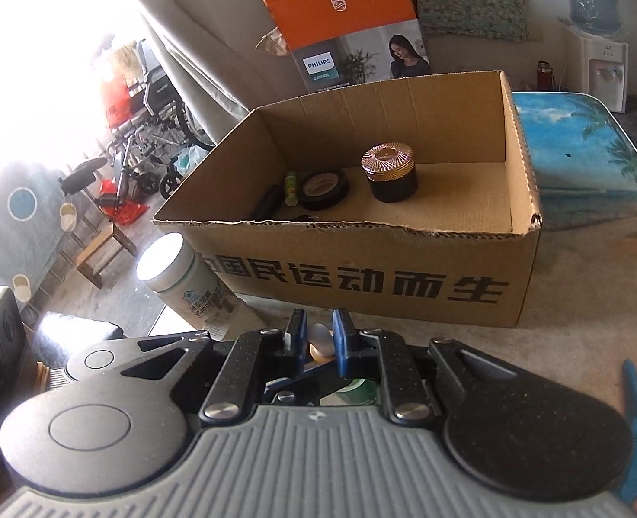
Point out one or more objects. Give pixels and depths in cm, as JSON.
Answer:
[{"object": "corrugated cardboard box", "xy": [356, 275], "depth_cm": 22.8}]

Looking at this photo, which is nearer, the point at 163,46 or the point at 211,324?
the point at 211,324

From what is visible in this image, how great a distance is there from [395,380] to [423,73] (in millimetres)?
1108

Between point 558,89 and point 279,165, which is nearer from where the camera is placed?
point 279,165

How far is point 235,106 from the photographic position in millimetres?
1325

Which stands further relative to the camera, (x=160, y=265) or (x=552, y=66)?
(x=552, y=66)

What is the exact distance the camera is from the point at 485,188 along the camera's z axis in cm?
31.7

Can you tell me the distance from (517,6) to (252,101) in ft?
4.555

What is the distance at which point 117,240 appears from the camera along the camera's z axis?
4.733ft

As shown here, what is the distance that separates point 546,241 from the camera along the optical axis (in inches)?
9.79

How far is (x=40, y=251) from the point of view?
63.49 inches

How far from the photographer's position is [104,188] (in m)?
1.669

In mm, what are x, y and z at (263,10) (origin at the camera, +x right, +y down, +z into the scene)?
(-284, -1263, 1280)

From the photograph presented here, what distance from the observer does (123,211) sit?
1786 millimetres

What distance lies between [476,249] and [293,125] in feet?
1.072

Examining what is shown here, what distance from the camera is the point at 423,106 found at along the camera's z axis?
321mm

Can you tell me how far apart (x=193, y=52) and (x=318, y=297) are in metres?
1.275

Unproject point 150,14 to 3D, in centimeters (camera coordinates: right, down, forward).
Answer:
(-67.8, -96.6, 88.4)
